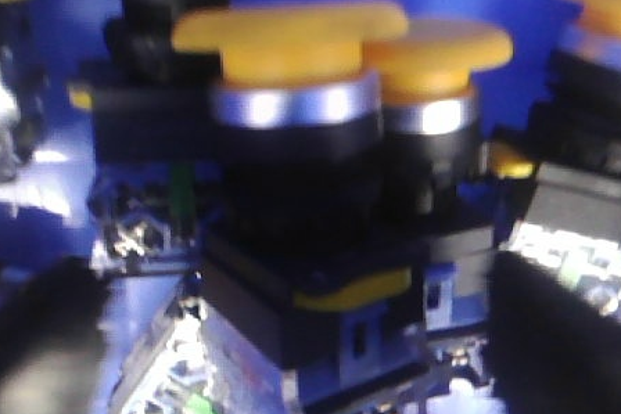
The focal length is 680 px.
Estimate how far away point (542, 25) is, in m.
0.15
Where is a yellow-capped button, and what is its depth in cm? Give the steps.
Position in the image: (282, 46)
Endpoints: (288, 6), (293, 86)
Span in the image = √((293 − 288)² + (86 − 6)²) = 80 px
True span ≈ 1.2 cm
Depth = focal length × true span ÷ span in the image = 680 × 1.2 ÷ 80 = 10.2 cm
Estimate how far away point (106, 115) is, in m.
0.12
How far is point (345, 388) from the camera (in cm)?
10.6
